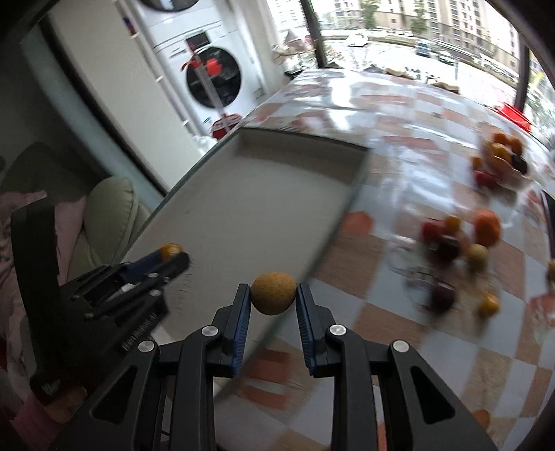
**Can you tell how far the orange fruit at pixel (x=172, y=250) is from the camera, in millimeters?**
Depth: 189 mm.

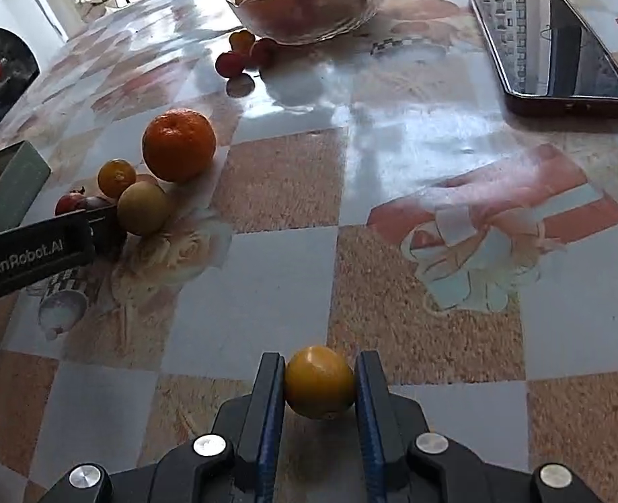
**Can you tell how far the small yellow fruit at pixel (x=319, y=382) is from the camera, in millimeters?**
Depth: 105 mm.

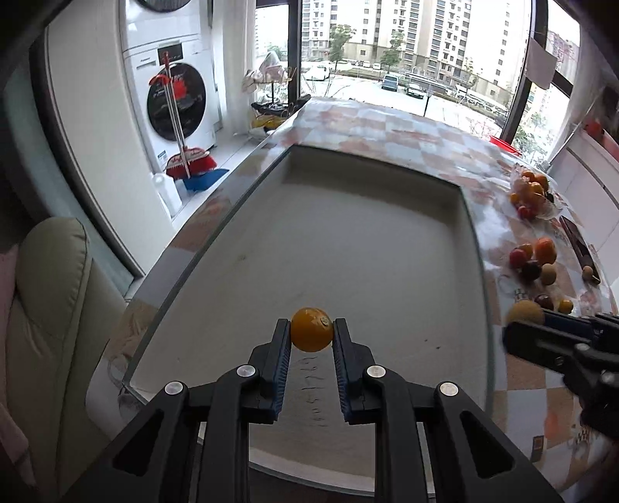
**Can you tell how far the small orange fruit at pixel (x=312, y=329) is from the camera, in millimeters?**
Depth: 111 mm.

